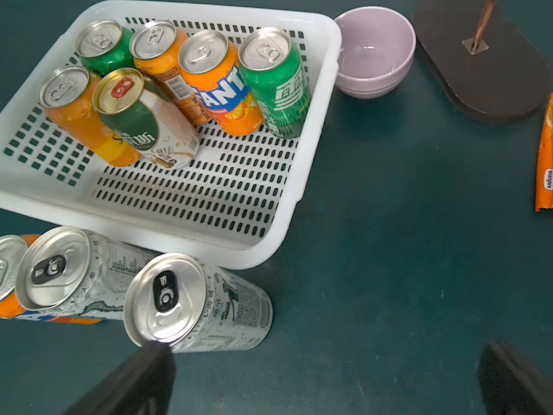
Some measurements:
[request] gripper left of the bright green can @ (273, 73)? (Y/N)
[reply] N
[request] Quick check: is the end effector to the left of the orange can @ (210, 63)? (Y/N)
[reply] N
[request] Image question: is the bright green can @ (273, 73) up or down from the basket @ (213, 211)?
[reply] up
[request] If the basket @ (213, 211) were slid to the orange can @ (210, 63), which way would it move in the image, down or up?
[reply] up
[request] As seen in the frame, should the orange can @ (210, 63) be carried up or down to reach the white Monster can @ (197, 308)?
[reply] down
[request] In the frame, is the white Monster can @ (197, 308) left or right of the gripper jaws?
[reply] left
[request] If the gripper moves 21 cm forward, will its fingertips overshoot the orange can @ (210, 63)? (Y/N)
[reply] N
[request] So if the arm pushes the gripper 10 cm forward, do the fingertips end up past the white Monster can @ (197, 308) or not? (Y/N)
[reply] Y
